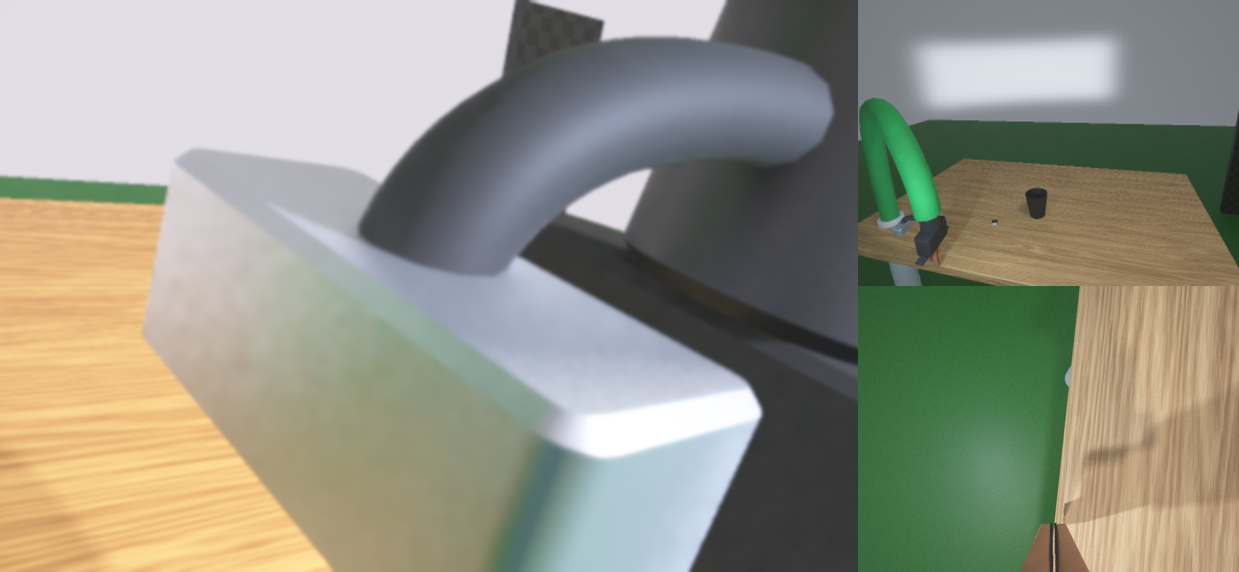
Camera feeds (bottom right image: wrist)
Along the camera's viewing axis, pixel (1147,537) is 0.147 metres out.
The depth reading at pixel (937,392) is 0.787 metres.
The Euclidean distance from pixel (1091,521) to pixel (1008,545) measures 0.774 metres.
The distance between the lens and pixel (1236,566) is 0.154 metres.
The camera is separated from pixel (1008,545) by 0.786 metres.
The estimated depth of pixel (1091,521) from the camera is 0.143 metres.
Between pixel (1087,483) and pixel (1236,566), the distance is 0.134 metres.
